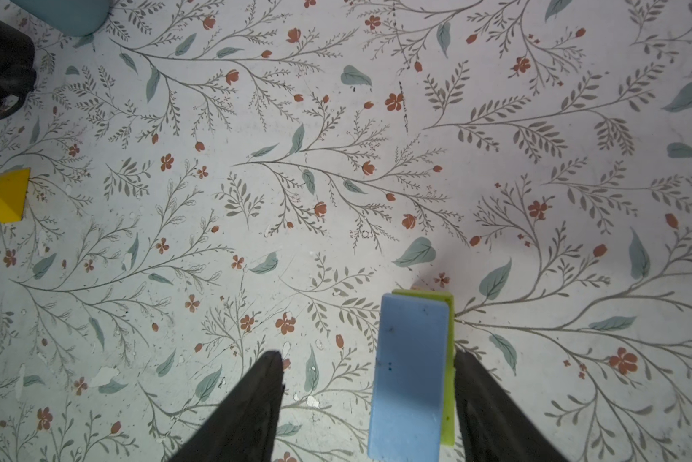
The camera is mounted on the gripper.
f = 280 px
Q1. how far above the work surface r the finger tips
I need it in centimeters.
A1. 13.2

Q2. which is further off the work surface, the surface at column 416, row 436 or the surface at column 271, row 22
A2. surface at column 416, row 436

